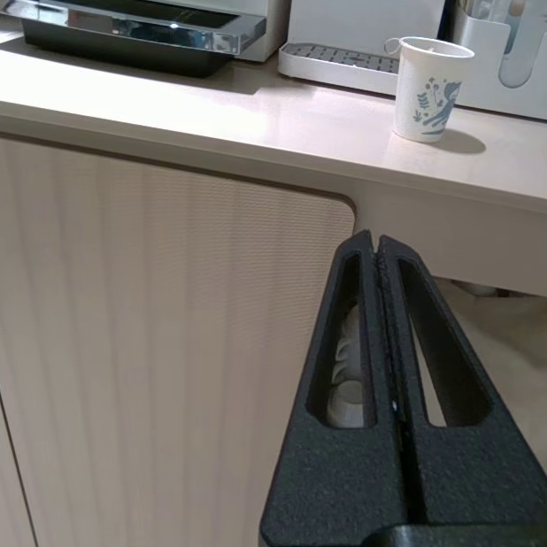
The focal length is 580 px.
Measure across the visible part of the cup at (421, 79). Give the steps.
True span ≈ 10.6 cm
Edges: (407, 138), (432, 39)
Span in the image = √((432 - 407)² + (138 - 39)²) = 102 px
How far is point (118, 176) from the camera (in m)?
0.553
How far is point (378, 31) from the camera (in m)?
0.754
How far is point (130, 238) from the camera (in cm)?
59.0
